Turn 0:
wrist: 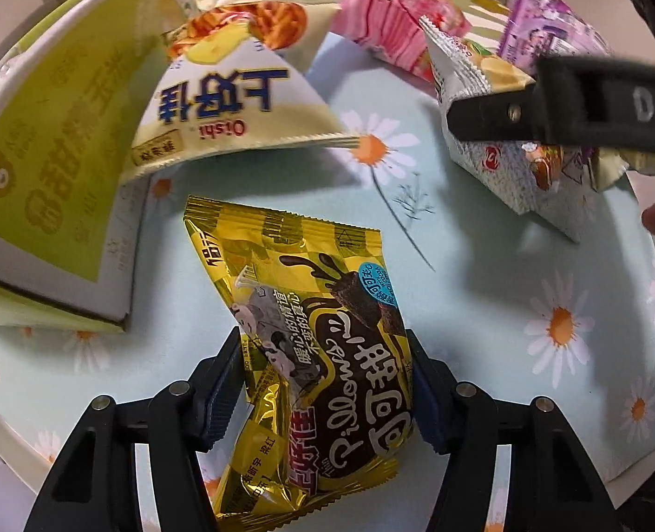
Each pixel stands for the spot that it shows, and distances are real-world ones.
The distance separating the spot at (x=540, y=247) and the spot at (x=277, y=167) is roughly 18.3 centimeters.
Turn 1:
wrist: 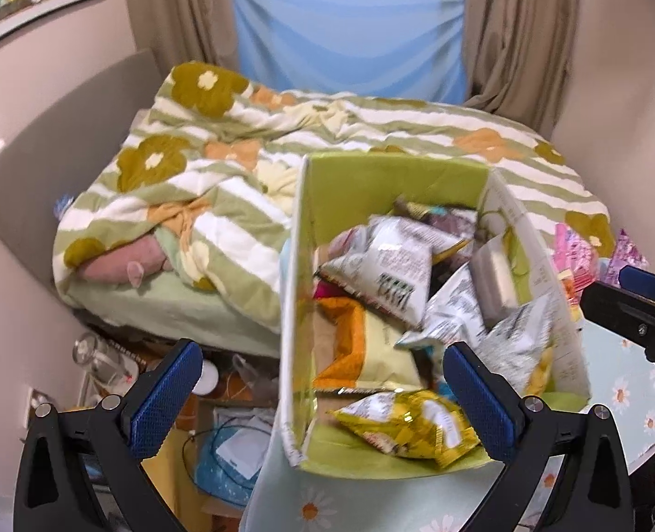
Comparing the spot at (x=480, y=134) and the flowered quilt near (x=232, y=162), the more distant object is the spot at (x=480, y=134).
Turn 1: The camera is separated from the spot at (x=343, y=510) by 20.6 centimeters.
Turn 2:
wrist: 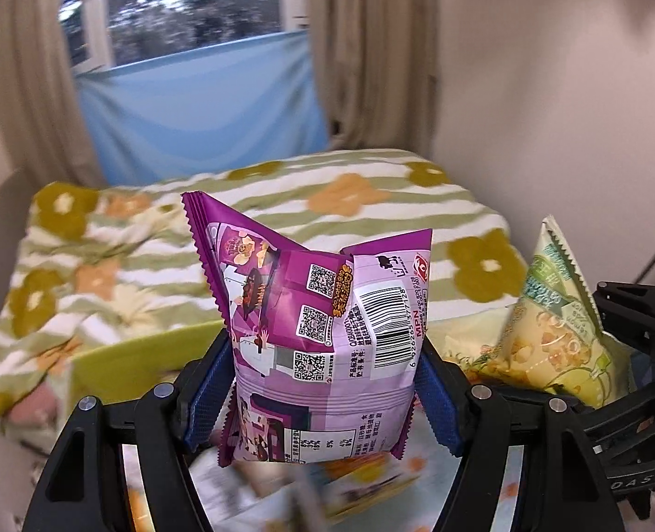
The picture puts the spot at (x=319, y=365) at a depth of 9.7 centimeters.
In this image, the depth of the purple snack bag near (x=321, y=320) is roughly 10.0 centimeters.
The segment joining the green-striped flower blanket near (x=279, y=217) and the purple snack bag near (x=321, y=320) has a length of 86.1 centimeters.
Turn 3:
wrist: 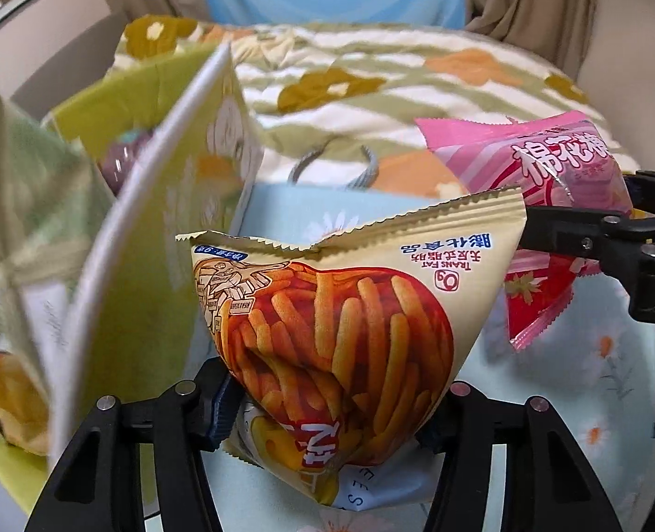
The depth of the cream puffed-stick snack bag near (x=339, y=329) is 7.1 centimeters.
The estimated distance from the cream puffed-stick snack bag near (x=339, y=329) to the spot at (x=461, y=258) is 3.9 centimeters.
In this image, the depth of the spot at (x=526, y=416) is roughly 6.3 centimeters.
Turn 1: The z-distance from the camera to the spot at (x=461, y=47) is 100.4 centimeters.
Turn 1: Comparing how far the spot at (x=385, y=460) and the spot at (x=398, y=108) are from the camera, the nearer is the spot at (x=385, y=460).
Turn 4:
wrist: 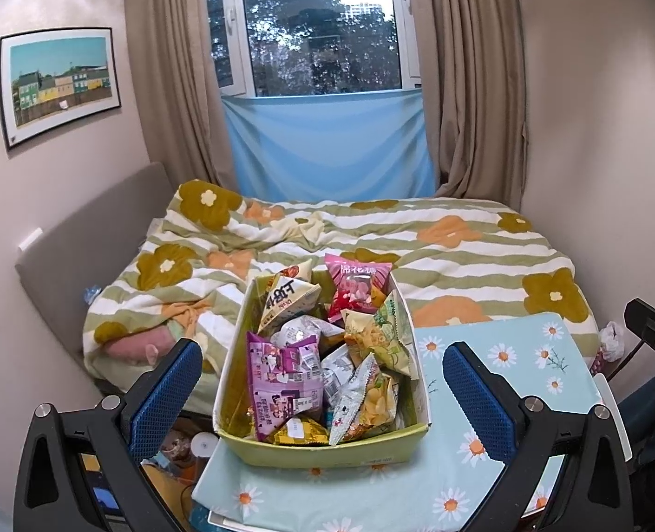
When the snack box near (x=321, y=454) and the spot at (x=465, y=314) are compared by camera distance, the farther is the spot at (x=465, y=314).
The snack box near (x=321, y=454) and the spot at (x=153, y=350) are 70.6 centimeters apart.
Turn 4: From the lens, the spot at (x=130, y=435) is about 6.1 centimeters away.
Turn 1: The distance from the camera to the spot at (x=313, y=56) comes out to 116.0 centimeters.
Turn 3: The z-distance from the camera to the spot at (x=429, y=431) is 7.1 centimeters.
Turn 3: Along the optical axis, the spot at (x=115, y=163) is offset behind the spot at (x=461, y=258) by 8.3 centimeters.
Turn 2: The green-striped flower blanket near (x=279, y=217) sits 92.8 centimeters from the camera.
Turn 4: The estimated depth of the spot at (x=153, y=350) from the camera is 73.8 centimeters.
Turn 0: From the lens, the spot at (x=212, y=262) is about 8.9 centimeters away.
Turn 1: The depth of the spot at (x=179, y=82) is 80.6 centimeters.
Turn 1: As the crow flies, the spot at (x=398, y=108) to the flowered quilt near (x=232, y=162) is 69.8 centimeters.
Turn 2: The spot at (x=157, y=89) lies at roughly 98.3 centimeters from the camera.
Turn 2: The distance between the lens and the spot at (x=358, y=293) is 10.4 centimeters.
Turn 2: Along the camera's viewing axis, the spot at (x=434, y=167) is 117.1 centimeters out.
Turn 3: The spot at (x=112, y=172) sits 15.7 centimeters from the camera.
